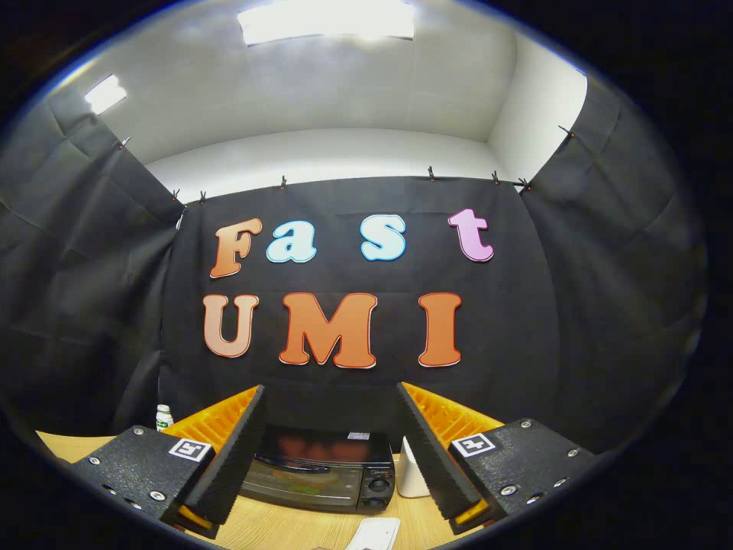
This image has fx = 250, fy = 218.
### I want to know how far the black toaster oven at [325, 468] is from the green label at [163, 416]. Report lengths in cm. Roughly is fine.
42 cm.

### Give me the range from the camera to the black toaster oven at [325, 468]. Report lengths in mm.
285 mm.

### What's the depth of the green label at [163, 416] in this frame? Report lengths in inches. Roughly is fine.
14 in.

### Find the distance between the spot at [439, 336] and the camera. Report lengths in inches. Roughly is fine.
31 in.

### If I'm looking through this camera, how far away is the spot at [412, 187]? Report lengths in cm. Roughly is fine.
111 cm.

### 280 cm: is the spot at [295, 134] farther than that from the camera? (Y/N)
N.

